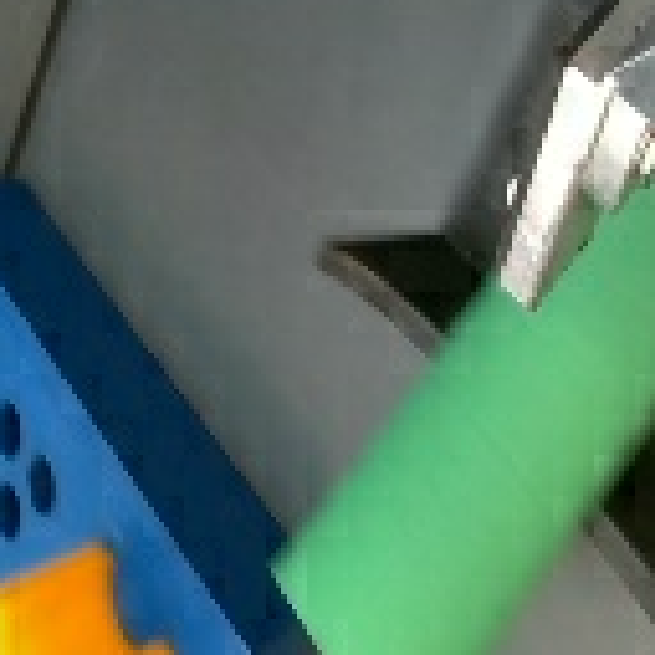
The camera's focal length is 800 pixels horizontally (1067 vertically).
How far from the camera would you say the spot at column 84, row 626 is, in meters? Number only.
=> 0.294
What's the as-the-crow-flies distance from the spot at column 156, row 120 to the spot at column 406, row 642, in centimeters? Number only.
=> 23.3
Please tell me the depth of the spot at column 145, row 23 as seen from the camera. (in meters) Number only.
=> 0.349
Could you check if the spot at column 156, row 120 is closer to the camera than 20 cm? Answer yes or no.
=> No.
